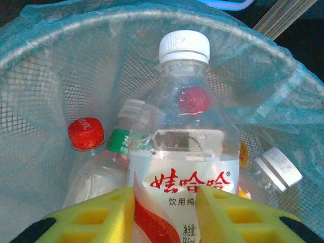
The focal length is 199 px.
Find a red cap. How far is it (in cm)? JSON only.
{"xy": [86, 133], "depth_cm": 17.2}
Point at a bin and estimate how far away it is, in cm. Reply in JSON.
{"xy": [76, 30], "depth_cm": 10.7}
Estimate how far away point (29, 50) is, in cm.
9.5
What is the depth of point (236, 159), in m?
0.101
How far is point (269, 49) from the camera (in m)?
0.145
